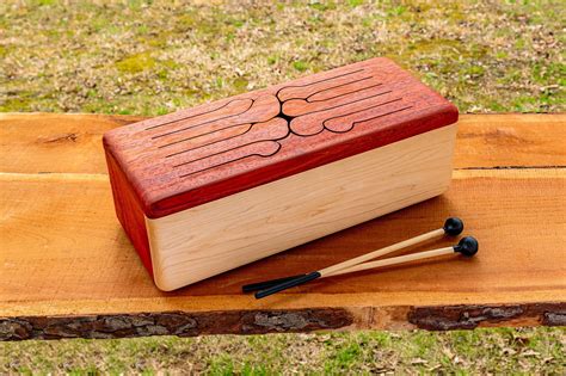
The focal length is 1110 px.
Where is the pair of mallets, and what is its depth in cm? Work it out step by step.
Pixel: (362, 260)
Endpoints: (245, 291), (474, 239)
Apparent span = √((474 − 245)² + (291 − 239)²) = 235 px
Physical span ≈ 24.8 cm
Depth = focal length × physical span / apparent span = 1110 × 24.8 / 235 = 117.1 cm
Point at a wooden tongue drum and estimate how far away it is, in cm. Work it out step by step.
Pixel: (276, 168)
Endpoints: (118, 214), (455, 116)
Apparent span = √((455 − 118)² + (214 − 116)²) = 351 px
Physical span ≈ 36.8 cm
Depth = focal length × physical span / apparent span = 1110 × 36.8 / 351 = 116.4 cm
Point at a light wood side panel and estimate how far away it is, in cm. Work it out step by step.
Pixel: (301, 204)
Endpoints: (153, 259), (451, 154)
Apparent span = √((451 − 153)² + (259 − 154)²) = 316 px
Physical span ≈ 33.3 cm
Depth = focal length × physical span / apparent span = 1110 × 33.3 / 316 = 117.0 cm
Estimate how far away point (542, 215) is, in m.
1.255
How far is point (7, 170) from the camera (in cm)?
133.9
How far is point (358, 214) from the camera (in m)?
1.219
